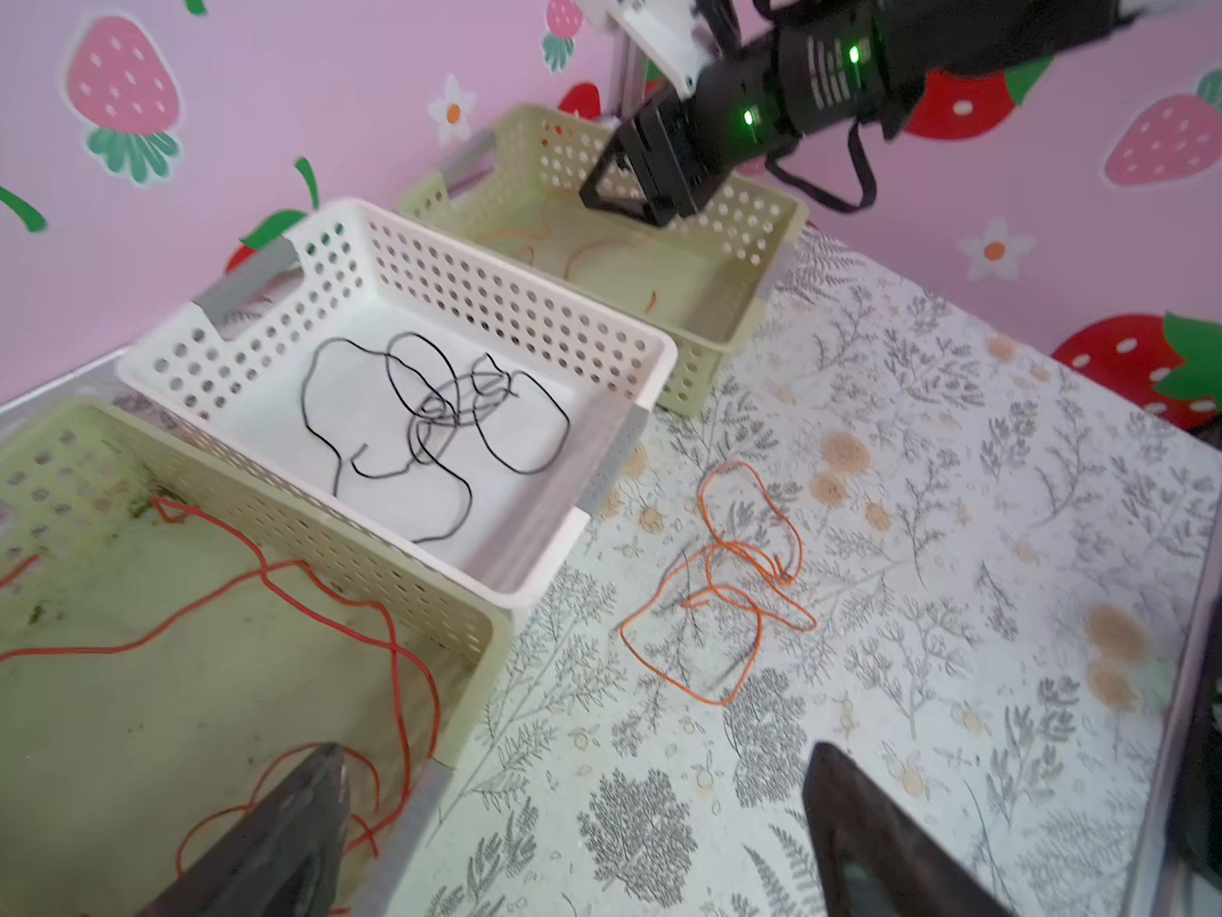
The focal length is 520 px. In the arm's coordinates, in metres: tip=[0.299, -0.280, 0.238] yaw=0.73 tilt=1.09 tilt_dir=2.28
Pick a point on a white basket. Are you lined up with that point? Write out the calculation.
White basket: at (395, 277)
Where the gripper would land if lowered vertically: (560, 838)
Error right in the picture ~ -0.145 m
Error up in the picture ~ 0.373 m
Picture right, in the arm's axes = (cos(yaw), sin(yaw)) = (cos(0.73), sin(0.73)) = (0.745, 0.667)
Picture up, in the arm's axes = (-sin(yaw), cos(yaw)) = (-0.667, 0.745)
Move = error right * picture right + error up * picture up = -0.145 * (0.745, 0.667) + 0.373 * (-0.667, 0.745) = (-0.357, 0.181) m
Target = tip + move = (0.299, -0.280) + (-0.357, 0.181) = (-0.058, -0.099) m
Distance to move = sqrt((-0.357)**2 + 0.181**2) = 0.400 m
Lined up (within 0.02 m)? 0.400 >= 0.02, so no
